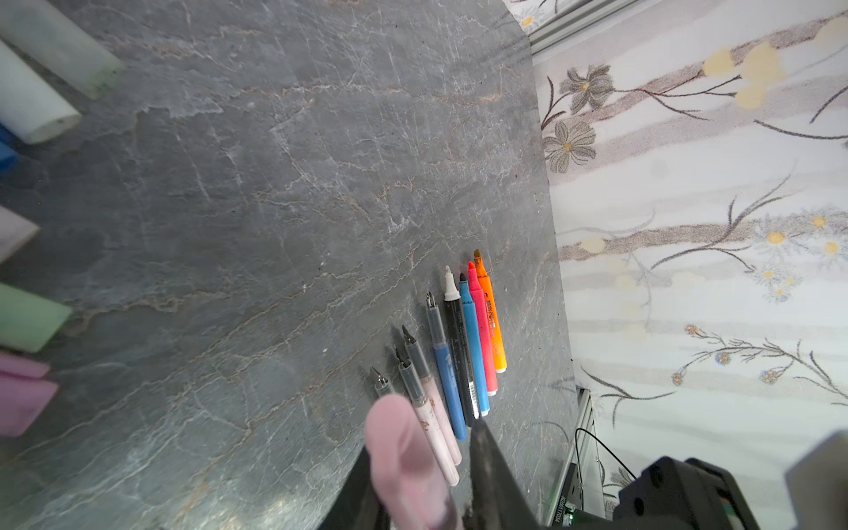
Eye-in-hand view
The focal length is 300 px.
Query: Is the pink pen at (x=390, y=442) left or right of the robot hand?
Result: left
